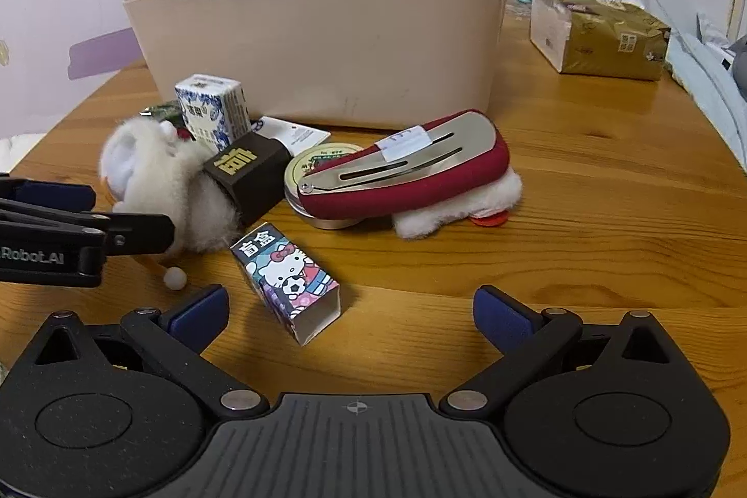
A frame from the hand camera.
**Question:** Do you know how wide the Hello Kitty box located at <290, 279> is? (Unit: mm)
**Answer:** ~27 mm.

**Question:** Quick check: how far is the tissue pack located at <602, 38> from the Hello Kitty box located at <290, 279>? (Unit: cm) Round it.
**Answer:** ~35 cm.

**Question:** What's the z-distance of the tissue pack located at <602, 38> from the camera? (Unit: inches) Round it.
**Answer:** ~11 in.

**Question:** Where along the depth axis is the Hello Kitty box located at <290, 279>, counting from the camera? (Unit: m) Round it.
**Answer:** ~0.15 m.

